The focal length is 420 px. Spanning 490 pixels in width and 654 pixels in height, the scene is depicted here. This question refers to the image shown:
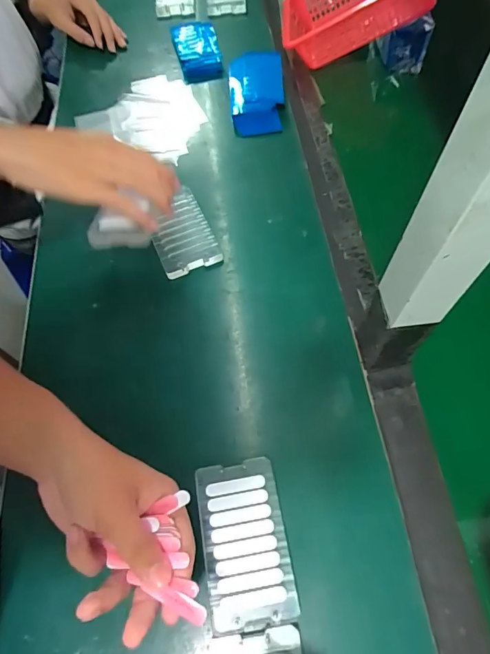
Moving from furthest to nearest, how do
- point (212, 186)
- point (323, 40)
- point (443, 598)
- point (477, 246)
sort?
point (323, 40) > point (212, 186) > point (443, 598) > point (477, 246)

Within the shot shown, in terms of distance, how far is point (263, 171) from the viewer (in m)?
0.547

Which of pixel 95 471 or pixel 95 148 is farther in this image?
pixel 95 148

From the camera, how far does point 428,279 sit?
10.91 inches

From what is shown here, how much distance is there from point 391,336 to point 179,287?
0.806 feet

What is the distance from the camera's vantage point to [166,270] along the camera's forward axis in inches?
18.68

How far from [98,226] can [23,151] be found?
0.099m

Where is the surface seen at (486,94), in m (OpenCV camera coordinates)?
(0.109, -0.105, 0.190)

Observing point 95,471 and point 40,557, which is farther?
point 40,557

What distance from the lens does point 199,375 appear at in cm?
43.2

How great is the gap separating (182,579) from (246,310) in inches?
10.15

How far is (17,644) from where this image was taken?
329 mm

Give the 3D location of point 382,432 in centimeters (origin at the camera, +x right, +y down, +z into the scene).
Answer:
(12.7, 9.8, 39.0)

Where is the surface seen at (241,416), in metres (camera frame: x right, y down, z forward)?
(-0.004, 0.085, 0.402)

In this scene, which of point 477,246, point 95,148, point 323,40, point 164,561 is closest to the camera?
point 477,246

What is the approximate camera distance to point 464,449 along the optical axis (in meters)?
0.497

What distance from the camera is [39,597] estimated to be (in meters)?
0.340

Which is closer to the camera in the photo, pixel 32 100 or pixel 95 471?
pixel 95 471

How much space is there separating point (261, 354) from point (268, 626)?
0.745 ft

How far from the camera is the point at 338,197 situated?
1.717 feet

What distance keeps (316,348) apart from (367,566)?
19.6 cm

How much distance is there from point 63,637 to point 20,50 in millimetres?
768

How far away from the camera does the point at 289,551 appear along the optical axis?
34.3 centimetres
